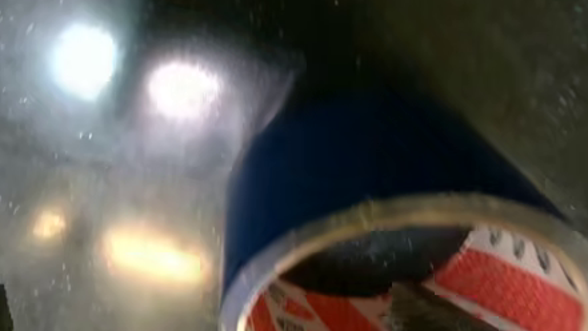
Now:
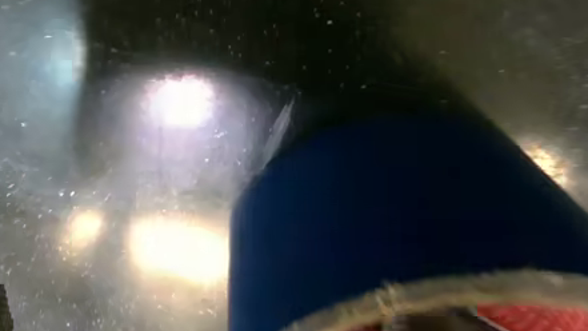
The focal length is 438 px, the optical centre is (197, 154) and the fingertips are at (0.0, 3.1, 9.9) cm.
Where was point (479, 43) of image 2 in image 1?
[454, 34]
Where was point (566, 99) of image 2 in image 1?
[520, 92]
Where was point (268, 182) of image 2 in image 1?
[269, 139]
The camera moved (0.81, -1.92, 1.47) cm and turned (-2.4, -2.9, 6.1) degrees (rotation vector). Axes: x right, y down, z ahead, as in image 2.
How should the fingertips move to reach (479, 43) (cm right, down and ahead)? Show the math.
Match in image 1: (454, 34)
Lens distortion: small
Corrected for the turn = (454, 34) rotated by (2.4, 2.9, -6.1) degrees = (473, -19)
Parallax in y = -19 − 43 = -62 px
Pixels from centre = -19 − 154 = -173 px
Depth = (focal length × move down − pixels from centre × move ahead) / parallax = (438 × (-1.92) − (-173) × 1.47) / (-62) = (-840.96 − (-254.31)) / (-62) = -586.65 / (-62) = 9.5 cm
Right of the camera = (x − centre x) × depth / focal length = (479 − 197) × 9.5 / 438 = 6.1 cm
Down from the camera = (y − centre y) × depth / focal length = (43 − 154) × 9.5 / 438 = -2.4 cm
From the fingertips = (right, down, depth) − fingertips = (6.1, -2.4, 9.5) − (0.0, 3.1, 9.9) = (6.1, -5.5, -0.4) cm
If I closed now, would that point be between the fingertips? no
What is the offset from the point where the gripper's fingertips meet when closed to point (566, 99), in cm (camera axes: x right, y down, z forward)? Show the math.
Match in image 1: (520, 92)
Lens distortion: small
Corrected for the turn = (520, 92) rotated by (2.4, 2.9, -6.1) degrees = (549, 33)
Parallax in y = 33 − 99 = -66 px
Pixels from centre = 33 − 154 = -121 px
Depth = (focal length × move down − pixels from centre × move ahead) / parallax = (438 × (-1.92) − (-121) × 1.47) / (-66) = (-840.96 − (-177.87)) / (-66) = -663.09 / (-66) = 10.0 cm
Right of the camera = (x − centre x) × depth / focal length = (566 − 197) × 10.0 / 438 = 8.4 cm
Down from the camera = (y − centre y) × depth / focal length = (99 − 154) × 10.0 / 438 = -1.3 cm
From the fingertips = (right, down, depth) − fingertips = (8.4, -1.3, 10.0) − (0.0, 3.1, 9.9) = (8.4, -4.4, 0.1) cm
If I closed now, would that point be between the fingertips? no
